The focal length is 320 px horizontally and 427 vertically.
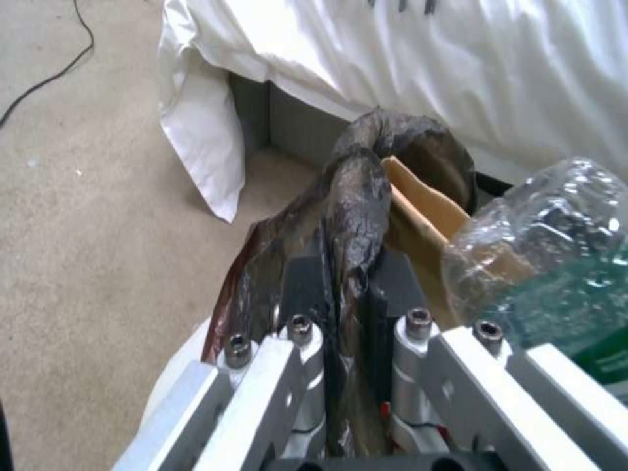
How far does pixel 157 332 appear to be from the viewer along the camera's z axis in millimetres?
622

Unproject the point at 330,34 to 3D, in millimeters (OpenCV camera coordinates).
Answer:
(31, -275, 573)

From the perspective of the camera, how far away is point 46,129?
0.92 m

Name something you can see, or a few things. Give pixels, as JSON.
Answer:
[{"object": "folded brown liner", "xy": [353, 196]}]

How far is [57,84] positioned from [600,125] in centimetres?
141.4

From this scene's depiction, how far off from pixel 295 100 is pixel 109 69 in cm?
78.4

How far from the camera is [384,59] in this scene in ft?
1.80

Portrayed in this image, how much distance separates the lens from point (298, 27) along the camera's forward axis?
0.59m

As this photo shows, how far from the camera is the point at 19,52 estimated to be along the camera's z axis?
1.13 metres

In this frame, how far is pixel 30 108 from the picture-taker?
0.96m

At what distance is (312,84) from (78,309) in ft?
1.86

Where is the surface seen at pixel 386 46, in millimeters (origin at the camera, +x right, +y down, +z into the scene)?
(124, -244, 540)

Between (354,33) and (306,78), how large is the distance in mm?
110

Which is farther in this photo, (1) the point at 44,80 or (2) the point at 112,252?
(1) the point at 44,80

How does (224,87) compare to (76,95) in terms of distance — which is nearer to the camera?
(224,87)

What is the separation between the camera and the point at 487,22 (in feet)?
1.51

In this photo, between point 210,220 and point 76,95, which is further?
point 76,95

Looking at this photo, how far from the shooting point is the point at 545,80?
46.5 cm
